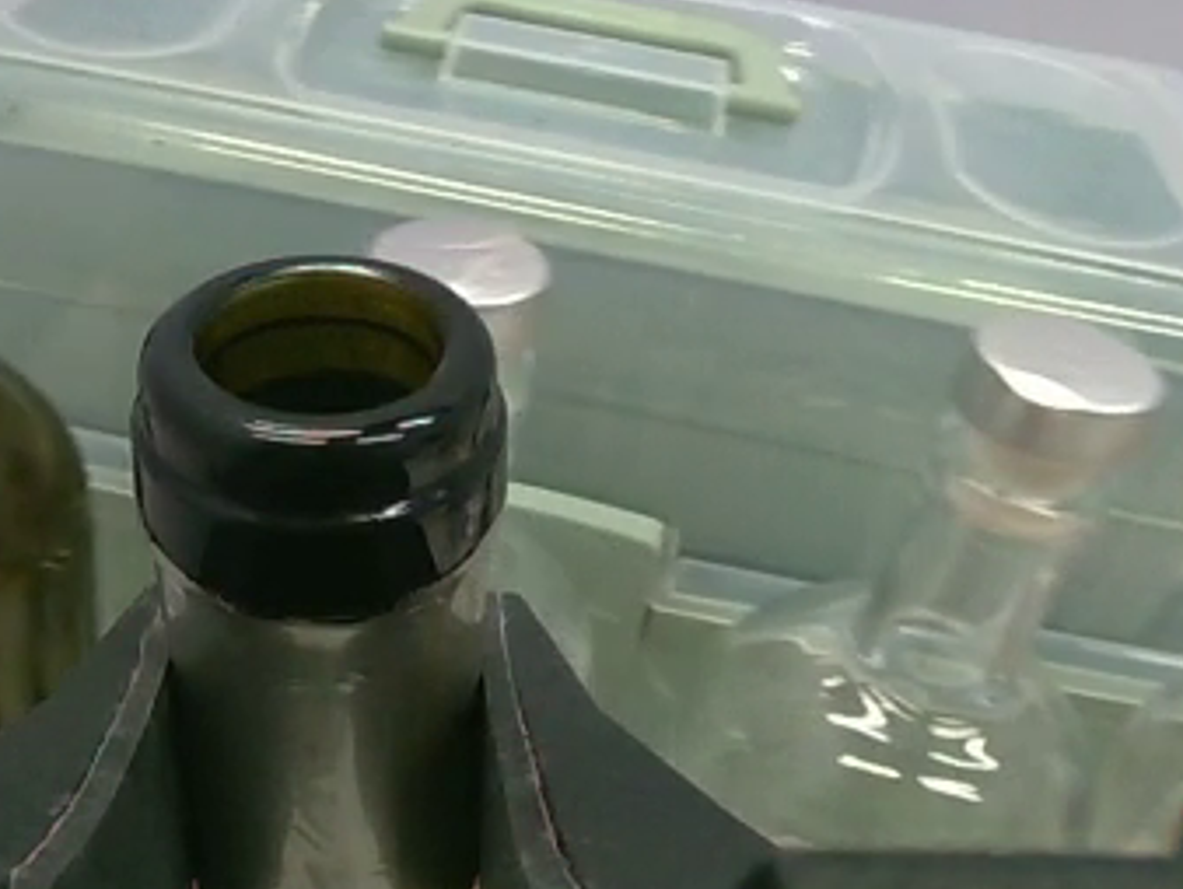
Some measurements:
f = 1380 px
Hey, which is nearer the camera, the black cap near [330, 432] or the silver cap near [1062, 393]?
The black cap.

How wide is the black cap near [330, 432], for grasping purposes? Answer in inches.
Roughly 1.1 in.

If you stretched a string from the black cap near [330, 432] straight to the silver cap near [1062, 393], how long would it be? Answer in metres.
Roughly 0.181 m.

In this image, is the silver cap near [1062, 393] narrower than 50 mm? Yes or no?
Yes.

